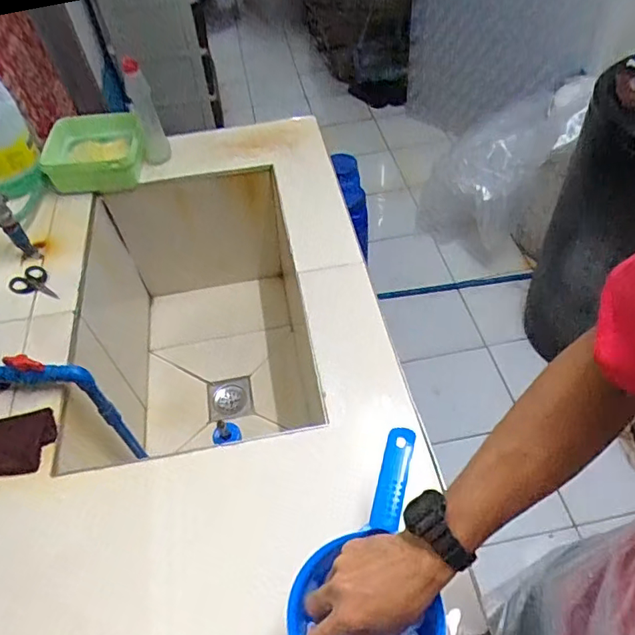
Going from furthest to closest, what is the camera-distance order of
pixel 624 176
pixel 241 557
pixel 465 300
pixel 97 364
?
pixel 465 300 → pixel 624 176 → pixel 97 364 → pixel 241 557

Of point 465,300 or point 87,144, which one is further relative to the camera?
point 465,300

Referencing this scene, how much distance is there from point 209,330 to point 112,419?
1.494 ft

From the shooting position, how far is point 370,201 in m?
2.296

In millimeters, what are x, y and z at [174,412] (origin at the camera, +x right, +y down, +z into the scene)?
(-339, 225, 1244)

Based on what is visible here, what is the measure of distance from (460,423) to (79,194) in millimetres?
1215

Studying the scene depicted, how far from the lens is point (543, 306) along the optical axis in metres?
1.660

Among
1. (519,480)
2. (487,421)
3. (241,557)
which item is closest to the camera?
(519,480)

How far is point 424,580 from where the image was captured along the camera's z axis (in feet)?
1.503

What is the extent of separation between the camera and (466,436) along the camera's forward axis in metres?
1.594

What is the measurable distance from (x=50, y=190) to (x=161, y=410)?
1.795 ft

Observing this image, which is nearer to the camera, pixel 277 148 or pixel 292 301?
pixel 277 148

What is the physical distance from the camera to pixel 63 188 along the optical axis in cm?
116.8

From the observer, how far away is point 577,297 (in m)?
1.615

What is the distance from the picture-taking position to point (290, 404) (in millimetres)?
1260

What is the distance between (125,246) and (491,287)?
130.5 centimetres

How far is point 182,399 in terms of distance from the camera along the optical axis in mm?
1263

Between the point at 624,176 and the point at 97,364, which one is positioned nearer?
the point at 97,364

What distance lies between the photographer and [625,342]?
0.352 m

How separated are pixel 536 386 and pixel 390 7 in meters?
2.499

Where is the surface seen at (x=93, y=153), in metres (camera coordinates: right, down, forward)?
(-0.523, -0.384, 1.230)

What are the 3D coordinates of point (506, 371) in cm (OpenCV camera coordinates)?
(62.0, 17.9, 172.8)

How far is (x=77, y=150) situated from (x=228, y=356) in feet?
1.957
